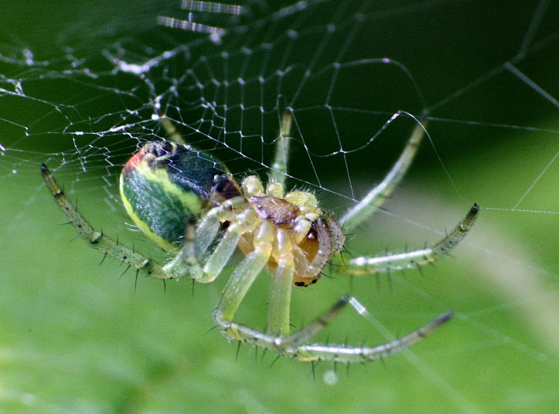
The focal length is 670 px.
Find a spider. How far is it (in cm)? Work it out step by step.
Position in the image: (259, 231)
Edges: (41, 171), (450, 312)
Apparent size = sqrt((450 - 41)**2 + (312 - 171)**2) = 433 px
Actual size ~ 1.4 cm
Depth = focal length * actual size / apparent size = 670 * 1.4 / 433 = 2.2 cm
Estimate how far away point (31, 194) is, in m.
0.028
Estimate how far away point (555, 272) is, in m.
0.023
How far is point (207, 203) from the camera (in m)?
0.022
